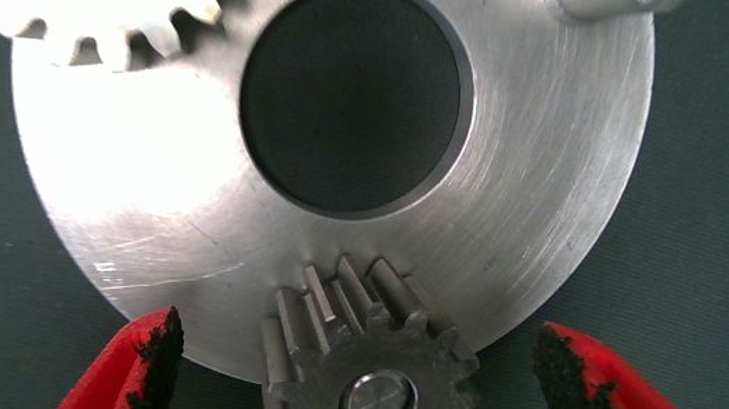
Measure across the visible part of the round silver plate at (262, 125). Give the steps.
True span ≈ 13.7 cm
Edges: (20, 125), (643, 125)
Span in pixels = 643 - 20 = 623 px
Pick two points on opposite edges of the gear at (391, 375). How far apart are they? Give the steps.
True span ≈ 3.8 cm
Edges: (267, 375), (469, 375)
Span in pixels = 469 - 267 = 202 px
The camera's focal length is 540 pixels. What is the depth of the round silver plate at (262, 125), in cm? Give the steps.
Depth = focal length · true span / span in pixels = 540 · 13.7 / 623 = 11.9 cm
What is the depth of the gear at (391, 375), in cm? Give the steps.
Depth = focal length · true span / span in pixels = 540 · 3.8 / 202 = 10.2 cm
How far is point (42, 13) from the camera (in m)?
0.079
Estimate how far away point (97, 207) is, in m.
0.111
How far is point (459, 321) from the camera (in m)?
0.133
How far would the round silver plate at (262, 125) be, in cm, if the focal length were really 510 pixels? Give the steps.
Depth = focal length · true span / span in pixels = 510 · 13.7 / 623 = 11.2 cm
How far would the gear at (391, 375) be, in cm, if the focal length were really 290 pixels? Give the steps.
Depth = focal length · true span / span in pixels = 290 · 3.8 / 202 = 5.5 cm
